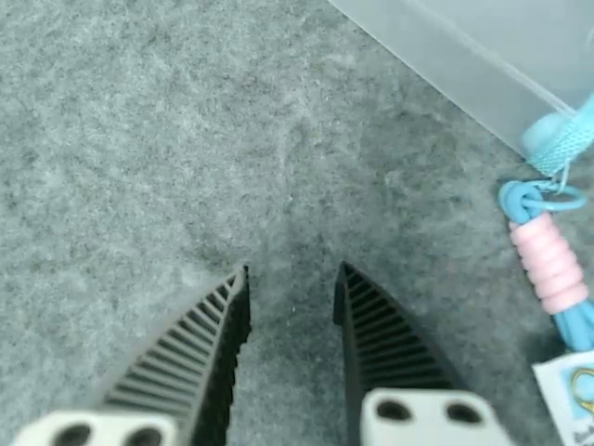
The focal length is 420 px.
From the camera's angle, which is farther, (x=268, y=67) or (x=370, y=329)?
(x=268, y=67)

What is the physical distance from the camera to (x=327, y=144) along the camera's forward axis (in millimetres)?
163

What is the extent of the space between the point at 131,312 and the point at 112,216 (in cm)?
3.8

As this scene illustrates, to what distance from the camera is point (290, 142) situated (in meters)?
0.16

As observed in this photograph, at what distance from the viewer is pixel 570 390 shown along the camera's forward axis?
0.13 m

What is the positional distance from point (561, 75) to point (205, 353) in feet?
0.50

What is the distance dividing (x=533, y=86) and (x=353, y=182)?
0.07 metres

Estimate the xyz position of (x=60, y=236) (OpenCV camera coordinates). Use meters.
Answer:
(-0.092, 0.003, 0.164)

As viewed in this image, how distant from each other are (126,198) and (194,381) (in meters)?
0.10

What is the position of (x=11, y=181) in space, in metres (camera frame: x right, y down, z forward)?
(-0.116, -0.019, 0.171)

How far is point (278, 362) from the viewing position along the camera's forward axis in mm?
149

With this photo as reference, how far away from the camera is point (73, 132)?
17.2 cm

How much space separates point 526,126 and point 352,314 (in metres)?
0.10

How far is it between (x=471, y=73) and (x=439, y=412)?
128 mm

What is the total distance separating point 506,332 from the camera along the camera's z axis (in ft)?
0.47

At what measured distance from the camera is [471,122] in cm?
16.3

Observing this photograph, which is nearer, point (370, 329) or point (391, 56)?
point (370, 329)

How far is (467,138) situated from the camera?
0.528ft

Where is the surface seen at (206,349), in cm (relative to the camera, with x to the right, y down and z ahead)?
(-2.1, 2.8, 9.8)

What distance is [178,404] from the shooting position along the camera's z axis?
0.270 feet
